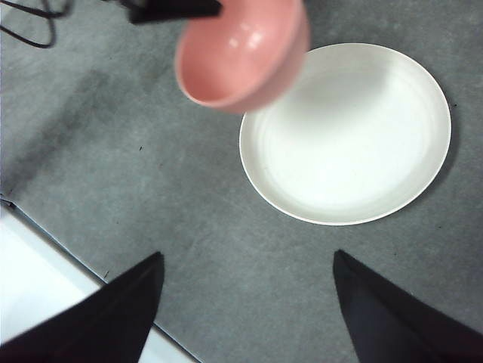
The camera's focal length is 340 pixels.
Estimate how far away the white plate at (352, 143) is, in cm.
33.0
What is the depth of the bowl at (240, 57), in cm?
32.1
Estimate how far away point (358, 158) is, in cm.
34.1
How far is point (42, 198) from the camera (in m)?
0.461
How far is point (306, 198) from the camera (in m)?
0.343
